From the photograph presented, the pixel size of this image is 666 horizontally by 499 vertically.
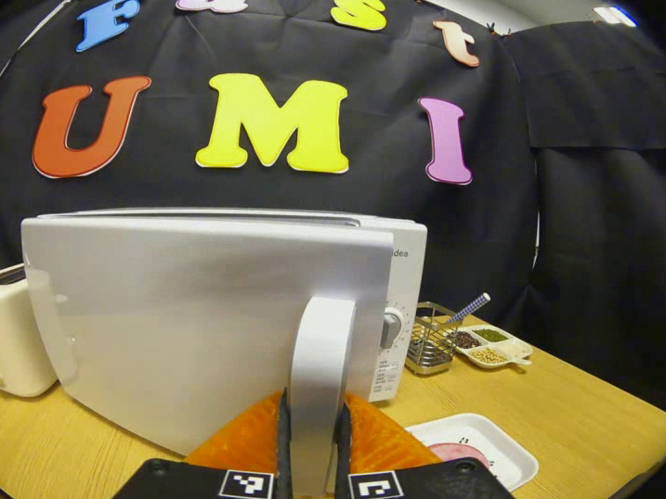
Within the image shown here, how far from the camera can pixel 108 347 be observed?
0.403 ft

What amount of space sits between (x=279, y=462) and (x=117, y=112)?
756mm

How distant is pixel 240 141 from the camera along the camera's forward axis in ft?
1.922

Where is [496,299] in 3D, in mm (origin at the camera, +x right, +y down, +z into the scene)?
(501, 163, 796)

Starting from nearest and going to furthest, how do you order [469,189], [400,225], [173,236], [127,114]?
1. [173,236]
2. [400,225]
3. [127,114]
4. [469,189]

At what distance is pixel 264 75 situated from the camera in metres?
0.589

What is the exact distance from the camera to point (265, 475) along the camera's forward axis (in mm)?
56

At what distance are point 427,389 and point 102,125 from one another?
846mm

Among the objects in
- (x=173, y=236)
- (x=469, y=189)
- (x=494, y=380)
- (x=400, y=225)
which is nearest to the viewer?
(x=173, y=236)

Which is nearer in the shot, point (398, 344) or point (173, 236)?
point (173, 236)

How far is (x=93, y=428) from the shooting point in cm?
17.1

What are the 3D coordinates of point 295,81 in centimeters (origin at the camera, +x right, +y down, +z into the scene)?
(-8.3, -47.0, 61.4)

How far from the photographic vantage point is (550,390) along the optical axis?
313 millimetres

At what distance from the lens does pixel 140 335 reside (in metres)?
0.119

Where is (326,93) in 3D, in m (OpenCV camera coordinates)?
(-0.011, -0.438, 0.638)

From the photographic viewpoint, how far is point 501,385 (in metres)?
0.342

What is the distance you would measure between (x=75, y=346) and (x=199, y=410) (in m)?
0.103

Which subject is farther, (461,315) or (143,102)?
(143,102)

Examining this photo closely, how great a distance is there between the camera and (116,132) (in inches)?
18.84

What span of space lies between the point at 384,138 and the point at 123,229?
2.167 ft

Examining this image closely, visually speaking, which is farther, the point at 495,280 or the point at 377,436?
the point at 495,280

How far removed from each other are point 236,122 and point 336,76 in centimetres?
29.8

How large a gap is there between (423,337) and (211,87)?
0.718 metres
